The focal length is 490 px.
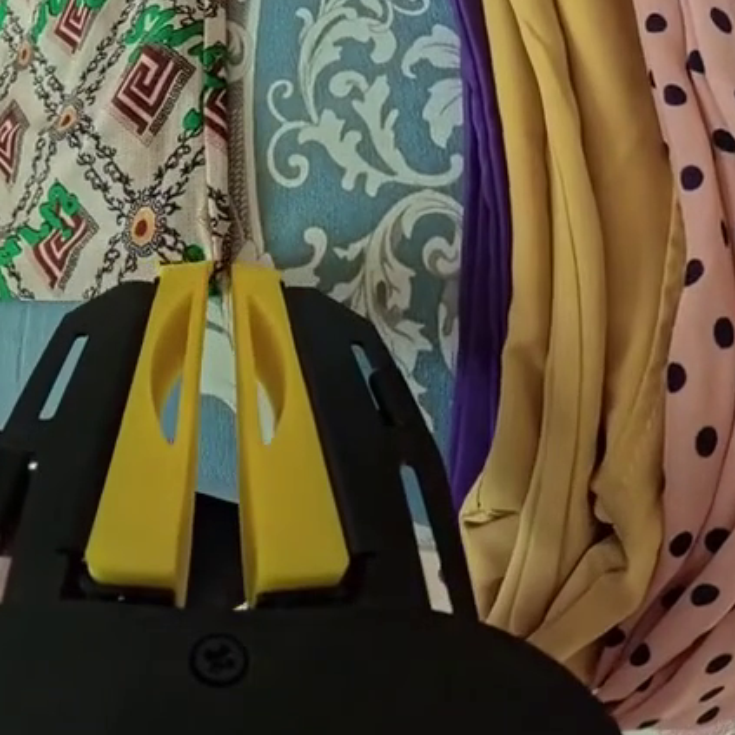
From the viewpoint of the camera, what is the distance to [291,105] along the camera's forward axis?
200 millimetres

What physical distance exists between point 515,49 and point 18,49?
1.061 feet

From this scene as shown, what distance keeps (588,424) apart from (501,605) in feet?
0.201

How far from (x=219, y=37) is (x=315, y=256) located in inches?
5.03

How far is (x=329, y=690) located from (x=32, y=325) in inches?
10.66

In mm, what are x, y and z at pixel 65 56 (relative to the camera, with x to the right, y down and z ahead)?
(-175, -189, 215)

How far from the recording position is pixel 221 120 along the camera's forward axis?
20.1 centimetres

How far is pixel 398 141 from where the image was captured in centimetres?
19.2

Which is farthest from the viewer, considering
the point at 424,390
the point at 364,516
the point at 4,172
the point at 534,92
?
the point at 4,172

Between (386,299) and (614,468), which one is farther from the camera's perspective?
(386,299)

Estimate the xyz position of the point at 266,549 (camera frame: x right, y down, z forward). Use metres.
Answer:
(-0.013, 0.026, 0.067)

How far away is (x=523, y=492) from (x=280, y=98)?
0.191 metres

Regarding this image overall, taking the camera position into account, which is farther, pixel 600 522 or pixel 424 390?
pixel 424 390

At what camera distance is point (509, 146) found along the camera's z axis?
0.159 metres

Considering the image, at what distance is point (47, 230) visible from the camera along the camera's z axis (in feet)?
0.729

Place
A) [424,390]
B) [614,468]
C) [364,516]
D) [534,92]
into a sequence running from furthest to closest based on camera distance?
[424,390] → [534,92] → [614,468] → [364,516]

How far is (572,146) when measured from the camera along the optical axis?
0.453 feet

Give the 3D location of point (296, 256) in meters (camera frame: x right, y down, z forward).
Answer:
(-0.030, -0.047, 0.203)

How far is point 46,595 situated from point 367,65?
8.73 inches

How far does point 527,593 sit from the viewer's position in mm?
139

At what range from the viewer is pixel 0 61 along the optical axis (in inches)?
9.16

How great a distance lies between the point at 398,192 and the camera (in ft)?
0.637

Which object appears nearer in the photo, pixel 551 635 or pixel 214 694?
pixel 214 694
